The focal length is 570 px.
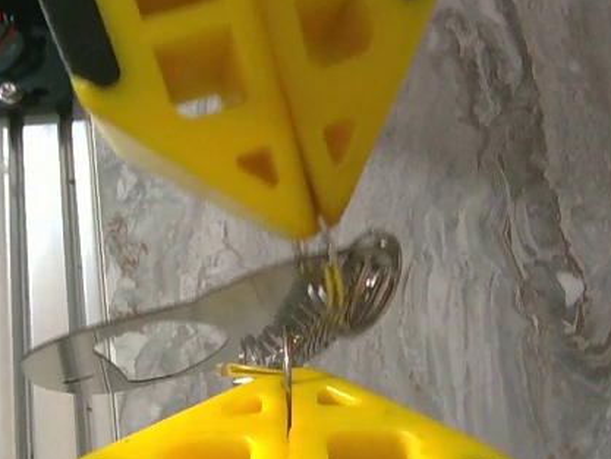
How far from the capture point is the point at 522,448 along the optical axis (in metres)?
0.346

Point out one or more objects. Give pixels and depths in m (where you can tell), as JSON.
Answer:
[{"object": "keyring", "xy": [368, 270]}, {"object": "flat silvery blade", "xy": [150, 346], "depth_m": 0.324}, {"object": "cake server", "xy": [327, 267]}]

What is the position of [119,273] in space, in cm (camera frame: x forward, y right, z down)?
(33.3, -10.9, 2.5)

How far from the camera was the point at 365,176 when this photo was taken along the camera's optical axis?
15.05 inches

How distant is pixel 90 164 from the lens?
350mm

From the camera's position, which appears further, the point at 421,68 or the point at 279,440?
the point at 421,68

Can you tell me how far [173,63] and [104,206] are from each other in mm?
290

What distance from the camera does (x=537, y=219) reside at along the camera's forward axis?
39.6cm

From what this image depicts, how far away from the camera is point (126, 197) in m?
0.347

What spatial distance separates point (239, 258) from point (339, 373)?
0.089 m

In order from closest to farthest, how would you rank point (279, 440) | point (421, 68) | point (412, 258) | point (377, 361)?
point (279, 440) → point (377, 361) → point (412, 258) → point (421, 68)

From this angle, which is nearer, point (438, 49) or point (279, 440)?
point (279, 440)

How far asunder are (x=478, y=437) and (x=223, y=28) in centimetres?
32.8

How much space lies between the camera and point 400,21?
0.252 feet

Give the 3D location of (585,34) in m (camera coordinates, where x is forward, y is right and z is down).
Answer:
(0.458, 0.226, -0.158)

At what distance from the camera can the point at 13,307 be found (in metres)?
0.317

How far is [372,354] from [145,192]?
0.168m

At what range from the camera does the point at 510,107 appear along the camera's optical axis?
42.1 cm
